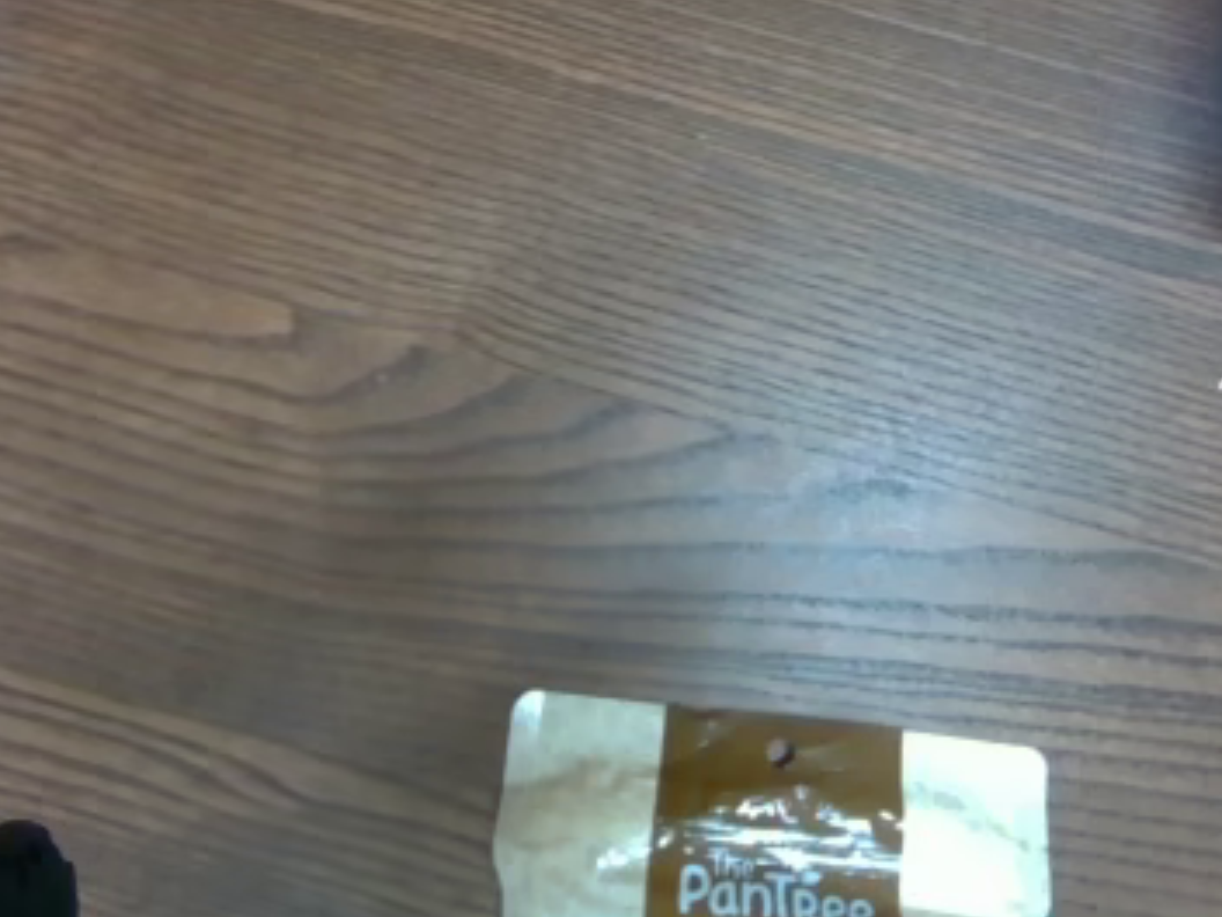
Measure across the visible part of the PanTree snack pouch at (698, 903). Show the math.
Actual span ≈ 15.6 cm
Endpoints: (505, 903), (1050, 903)
Apparent span = 1050 − 505 = 545 px
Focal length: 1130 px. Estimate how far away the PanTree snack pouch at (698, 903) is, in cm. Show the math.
Depth = focal length × actual span / apparent span = 1130 × 15.6 / 545 = 32.3 cm
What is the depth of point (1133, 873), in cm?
33.0
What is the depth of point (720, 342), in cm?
33.6
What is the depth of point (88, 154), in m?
0.333
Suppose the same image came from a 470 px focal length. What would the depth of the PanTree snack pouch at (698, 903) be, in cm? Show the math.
Depth = focal length × actual span / apparent span = 470 × 15.6 / 545 = 13.5 cm
